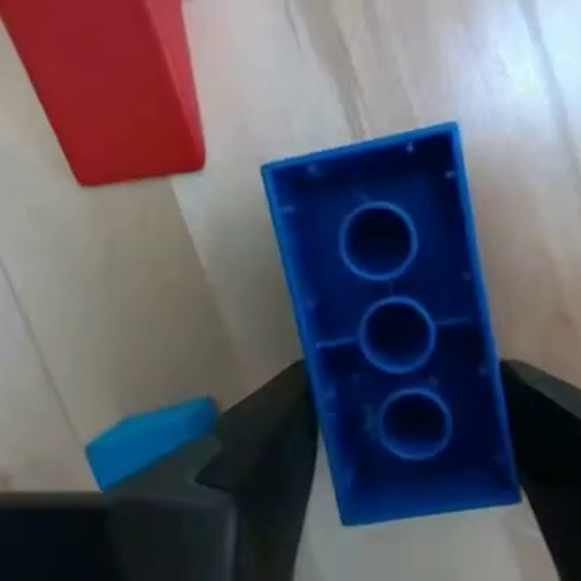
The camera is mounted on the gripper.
Should the camera pan right to bring the blue block near (396, 323) to the centre of the shot? yes
Sliding a ruler held flat across the picture from its top edge downward, which of the red block near (104, 81) or the blue block near (396, 323) does the ruler reach first? the red block
Tapping the red block near (104, 81) on its right side as the camera sees it: will that move the red block near (104, 81) away from the blue block near (396, 323)? yes
Treating the image as a 2D array with row 0 at the bottom, is the red block near (104, 81) in a higher-numbered row than the blue block near (396, 323)? yes
If the gripper and the red block near (104, 81) were listed in the camera's left-to-right order, would the red block near (104, 81) come first? yes
